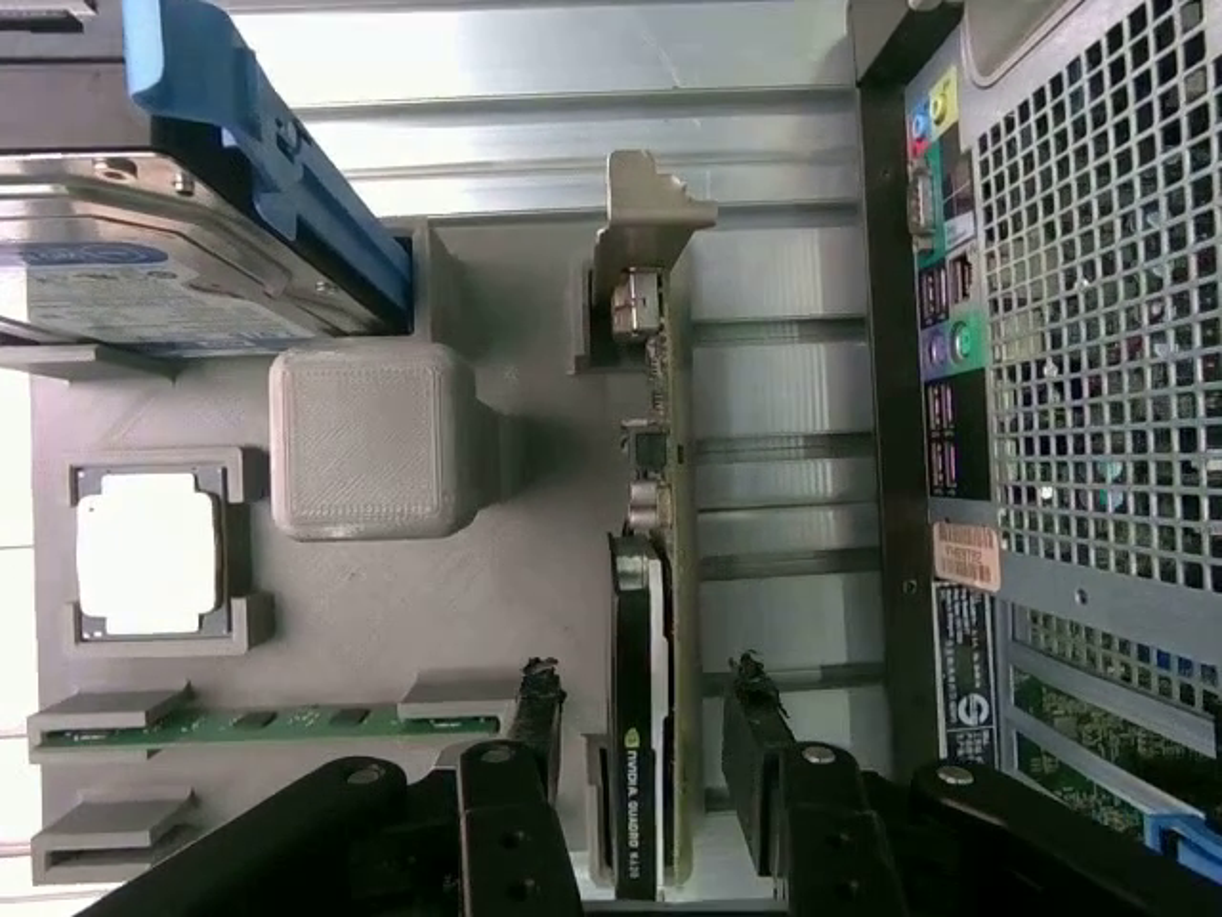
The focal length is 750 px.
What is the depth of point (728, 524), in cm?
26.1
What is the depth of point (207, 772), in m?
0.248
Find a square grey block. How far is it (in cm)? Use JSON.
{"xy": [361, 438], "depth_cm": 11.0}
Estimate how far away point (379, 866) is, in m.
0.093
